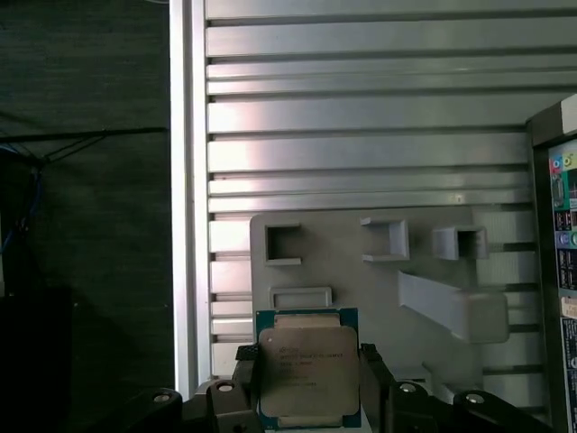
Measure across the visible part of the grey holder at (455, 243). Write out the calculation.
Real size ≈ 4.7 cm
Opposite edges: (433, 244), (487, 241)
Apparent size = sqrt((487 - 433)^2 + (244 - 241)^2) = 54 px
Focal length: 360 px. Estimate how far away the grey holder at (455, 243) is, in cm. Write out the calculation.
Distance from the camera = focal length * real size / apparent size = 360 * 4.7 / 54 = 31.3 cm
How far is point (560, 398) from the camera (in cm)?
32.6
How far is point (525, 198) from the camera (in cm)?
35.3
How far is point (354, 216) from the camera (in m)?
0.35
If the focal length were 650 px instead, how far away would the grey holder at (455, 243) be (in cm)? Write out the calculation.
Distance from the camera = focal length * real size / apparent size = 650 * 4.7 / 54 = 56.6 cm
